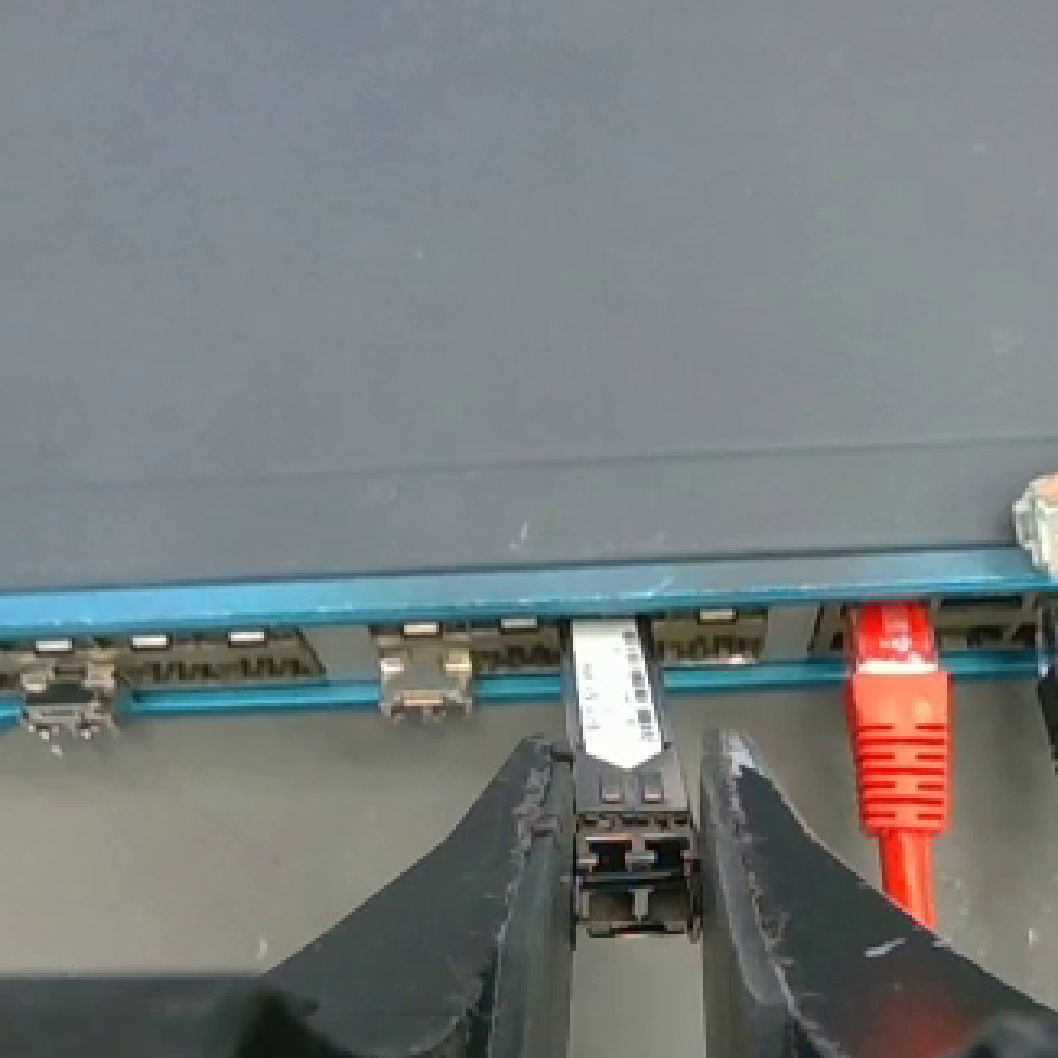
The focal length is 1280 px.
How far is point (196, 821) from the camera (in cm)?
20.1
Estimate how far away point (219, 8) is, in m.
0.221
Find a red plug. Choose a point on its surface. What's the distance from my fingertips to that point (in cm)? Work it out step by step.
Where the fingertips would meet: pixel (636, 765), depth: about 14.9 cm
Red plug: pixel (896, 695), depth: about 17.5 cm
Ahead = object depth - fingertip depth = 17.5 - 14.9 = 2.6 cm
Right of the fingertips: about 3.6 cm
Down from the fingertips: about -0.6 cm
Distance = sqrt(ahead^2 + right^2 + down^2) = sqrt(2.6^2 + 3.6^2 + (-0.6)^2) = 4.5 cm
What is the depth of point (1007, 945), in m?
0.190
